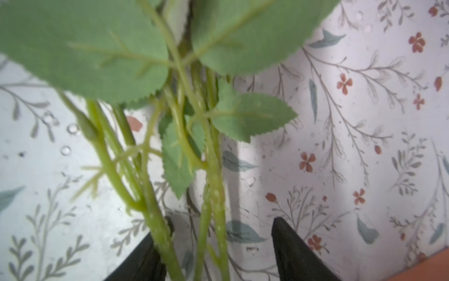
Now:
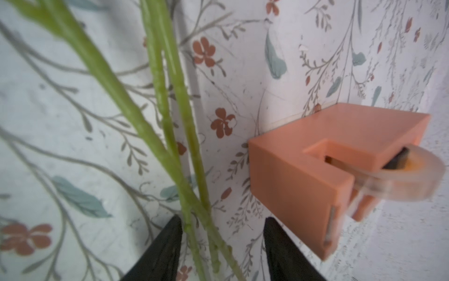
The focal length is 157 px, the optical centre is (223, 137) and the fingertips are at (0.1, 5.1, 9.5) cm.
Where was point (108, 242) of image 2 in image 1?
out of view
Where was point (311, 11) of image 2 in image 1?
[393, 187]
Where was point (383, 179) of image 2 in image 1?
out of view
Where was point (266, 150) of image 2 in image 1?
out of view
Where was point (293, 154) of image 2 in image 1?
out of view
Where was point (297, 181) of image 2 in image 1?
out of view
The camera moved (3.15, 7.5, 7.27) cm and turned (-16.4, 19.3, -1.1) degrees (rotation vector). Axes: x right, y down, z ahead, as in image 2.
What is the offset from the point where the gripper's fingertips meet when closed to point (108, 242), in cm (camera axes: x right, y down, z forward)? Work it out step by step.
In image 1: out of view, so can't triangulate
Estimated depth ~ 8.0 cm
Right of the camera ~ -5.9 cm
Down from the camera ~ 5.0 cm
Offset = (right, down, depth) - fingertips = (-5.9, 5.0, 8.0) - (0.1, 5.1, 9.5) = (-6.0, -0.1, -1.5) cm
Between the fingers? no
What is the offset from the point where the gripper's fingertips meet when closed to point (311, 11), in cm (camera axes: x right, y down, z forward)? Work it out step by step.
In image 1: (393, 187)
Lens distortion: small, but non-square pixels can throw off triangulation
Estimated depth ~ 10.3 cm
Right of the camera ~ 5.8 cm
Down from the camera ~ -7.8 cm
Offset = (right, down, depth) - fingertips = (5.8, -7.8, 10.3) - (0.1, 5.1, 9.5) = (5.7, -12.9, 0.8) cm
Between the fingers? no
